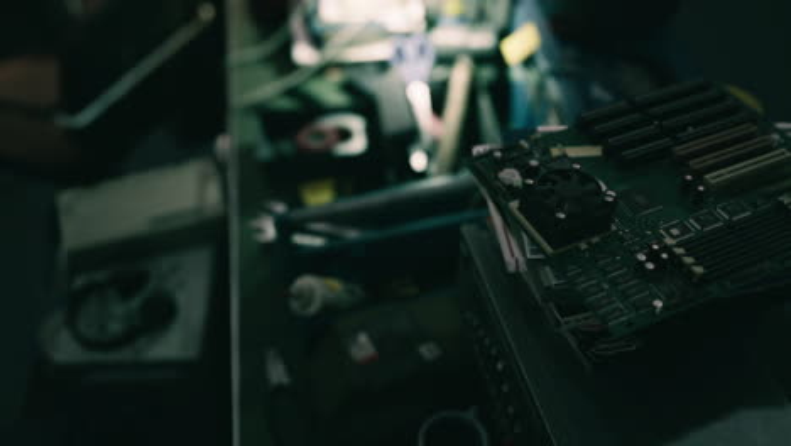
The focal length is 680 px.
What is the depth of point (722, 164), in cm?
61.3
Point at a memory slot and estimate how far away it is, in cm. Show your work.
Location: (734, 227)
Edges: (676, 245), (781, 210)
Apparent size = sqrt((781 - 676)^2 + (245 - 210)^2) = 111 px
Physical size: about 9.5 cm
Depth = focal length * physical size / apparent size = 680 * 9.5 / 111 = 58.2 cm
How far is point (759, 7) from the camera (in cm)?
84.1
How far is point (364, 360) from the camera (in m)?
0.736
